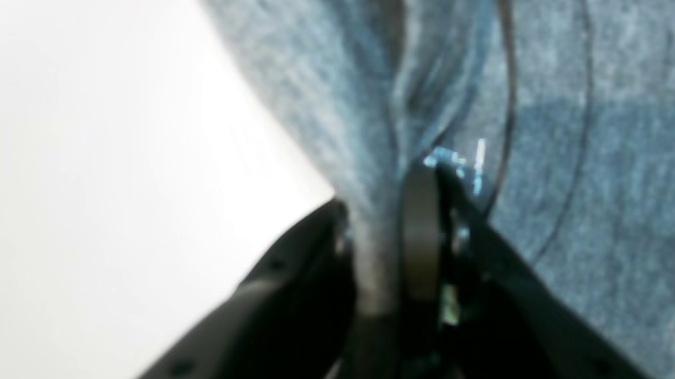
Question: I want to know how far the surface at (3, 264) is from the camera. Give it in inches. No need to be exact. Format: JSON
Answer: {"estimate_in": 7}

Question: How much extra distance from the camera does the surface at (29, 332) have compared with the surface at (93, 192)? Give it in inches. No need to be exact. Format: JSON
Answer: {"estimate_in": 1}

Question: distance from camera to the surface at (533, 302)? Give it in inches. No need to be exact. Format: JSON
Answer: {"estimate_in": 3}

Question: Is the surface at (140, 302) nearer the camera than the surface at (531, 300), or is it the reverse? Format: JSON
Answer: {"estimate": "surface at (531, 300)"}

